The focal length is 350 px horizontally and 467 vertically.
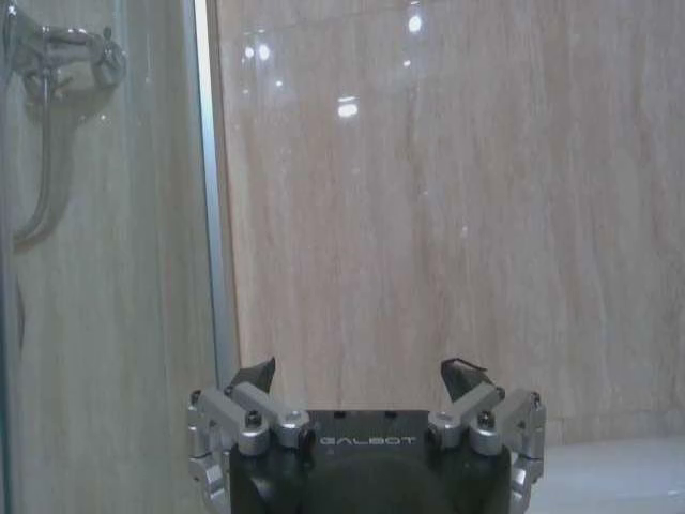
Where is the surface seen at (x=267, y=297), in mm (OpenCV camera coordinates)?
(-132, 43, 583)

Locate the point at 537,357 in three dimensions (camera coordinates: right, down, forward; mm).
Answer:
(315, 114, 557)

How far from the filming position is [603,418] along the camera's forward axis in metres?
0.544

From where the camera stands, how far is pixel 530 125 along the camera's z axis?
56.0 cm

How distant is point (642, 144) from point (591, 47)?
14.3 cm

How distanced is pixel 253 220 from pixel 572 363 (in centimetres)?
55.6

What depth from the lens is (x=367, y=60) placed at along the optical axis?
0.584m

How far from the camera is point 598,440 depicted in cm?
54.2

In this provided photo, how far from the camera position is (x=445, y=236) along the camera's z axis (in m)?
0.570

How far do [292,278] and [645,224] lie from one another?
57.8 centimetres

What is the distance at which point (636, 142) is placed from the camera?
0.547 metres

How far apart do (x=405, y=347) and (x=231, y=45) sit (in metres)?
0.495

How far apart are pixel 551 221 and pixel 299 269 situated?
421 millimetres

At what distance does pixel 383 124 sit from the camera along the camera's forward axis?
579 millimetres

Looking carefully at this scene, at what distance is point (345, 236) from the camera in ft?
1.899

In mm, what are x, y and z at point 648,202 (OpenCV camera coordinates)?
(488, -73, 546)

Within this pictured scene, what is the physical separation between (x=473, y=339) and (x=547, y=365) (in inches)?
4.82

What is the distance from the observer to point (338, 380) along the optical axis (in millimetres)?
571
